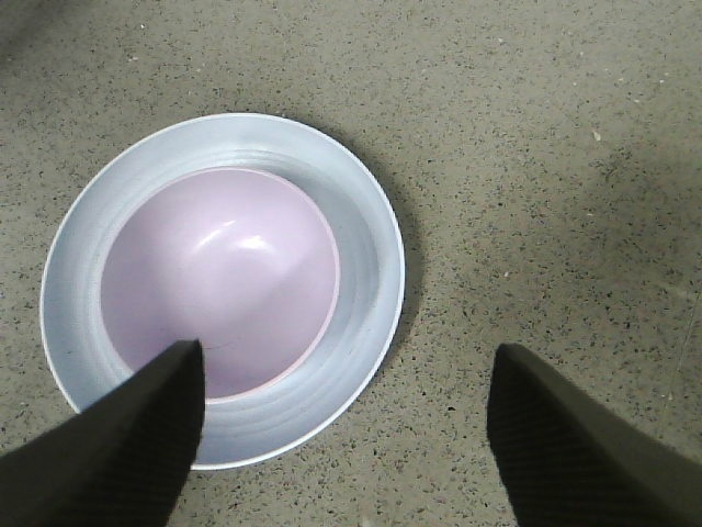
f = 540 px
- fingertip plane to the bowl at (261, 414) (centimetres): 16
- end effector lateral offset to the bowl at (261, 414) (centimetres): left by 5
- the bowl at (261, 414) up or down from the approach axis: down
